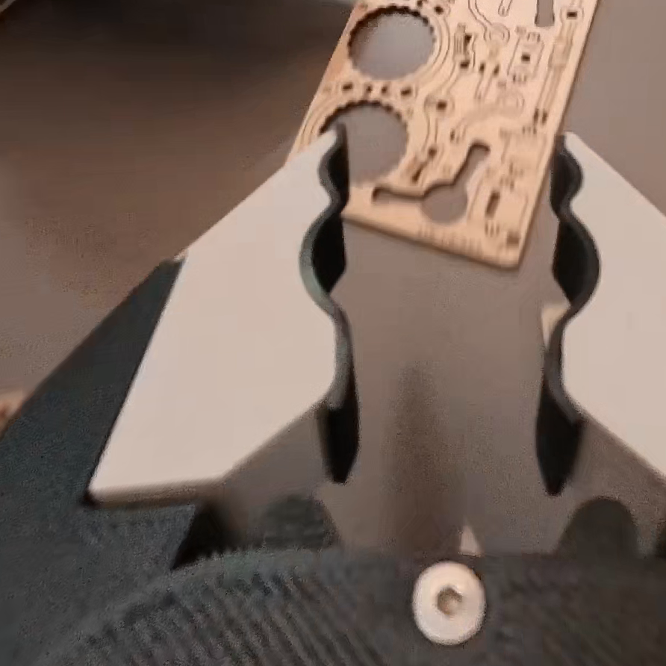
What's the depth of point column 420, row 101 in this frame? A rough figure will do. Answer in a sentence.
Measured from the camera, point column 420, row 101 is 20 centimeters away.
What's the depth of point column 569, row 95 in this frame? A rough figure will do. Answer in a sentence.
Measured from the camera, point column 569, row 95 is 19 centimeters away.
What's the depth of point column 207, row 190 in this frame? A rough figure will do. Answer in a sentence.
Measured from the camera, point column 207, row 190 is 23 centimeters away.
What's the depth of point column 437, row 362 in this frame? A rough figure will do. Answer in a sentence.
Measured from the camera, point column 437, row 362 is 20 centimeters away.
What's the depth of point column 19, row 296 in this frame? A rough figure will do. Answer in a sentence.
Measured from the camera, point column 19, row 296 is 25 centimeters away.
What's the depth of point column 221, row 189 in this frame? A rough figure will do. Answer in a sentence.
Measured from the camera, point column 221, row 189 is 23 centimeters away.
